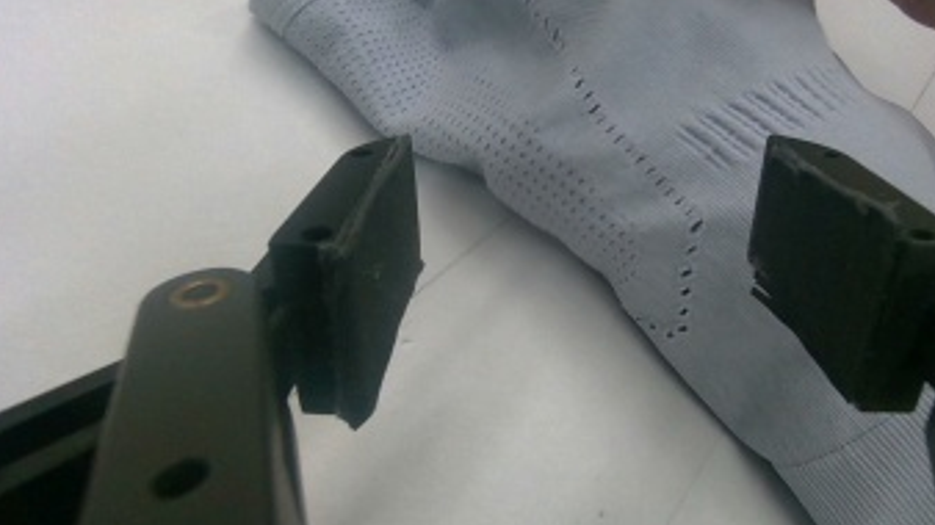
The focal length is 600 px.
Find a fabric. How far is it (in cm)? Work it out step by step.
Location: (585, 48)
Endpoints: (590, 264), (815, 20)
Span in the image = √((815 − 590)² + (264 − 20)²) = 332 px
Real span ≈ 9.8 cm
Distance from the camera = focal length × real span ÷ span in the image = 600 × 9.8 ÷ 332 = 17.7 cm
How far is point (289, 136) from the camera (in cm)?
18.0
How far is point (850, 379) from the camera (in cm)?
9.0
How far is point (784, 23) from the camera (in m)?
0.174
